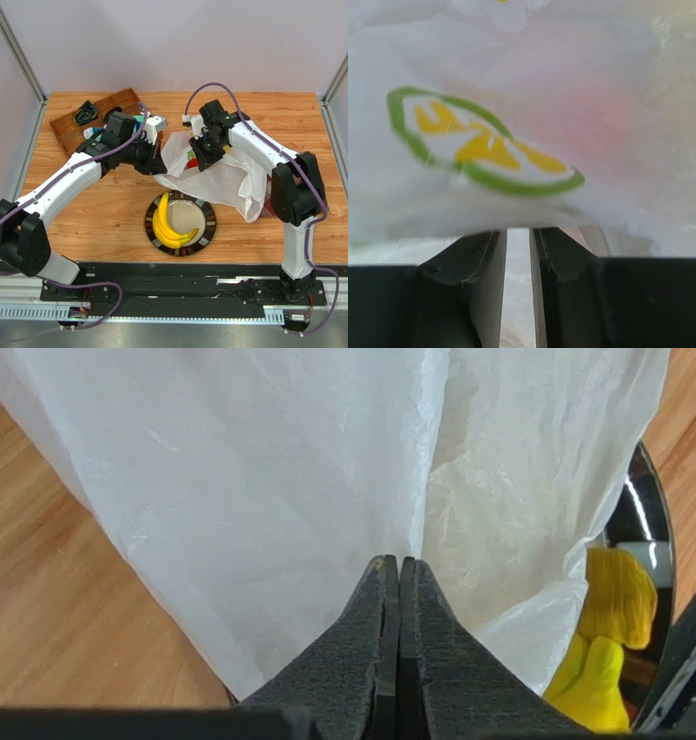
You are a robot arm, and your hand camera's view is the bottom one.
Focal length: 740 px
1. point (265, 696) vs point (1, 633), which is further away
point (1, 633)
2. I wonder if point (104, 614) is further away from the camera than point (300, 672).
yes
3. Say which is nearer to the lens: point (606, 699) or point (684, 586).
point (606, 699)
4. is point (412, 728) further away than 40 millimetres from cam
yes
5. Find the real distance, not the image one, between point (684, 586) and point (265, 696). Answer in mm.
362 millimetres
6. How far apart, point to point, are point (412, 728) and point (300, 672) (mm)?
16 millimetres
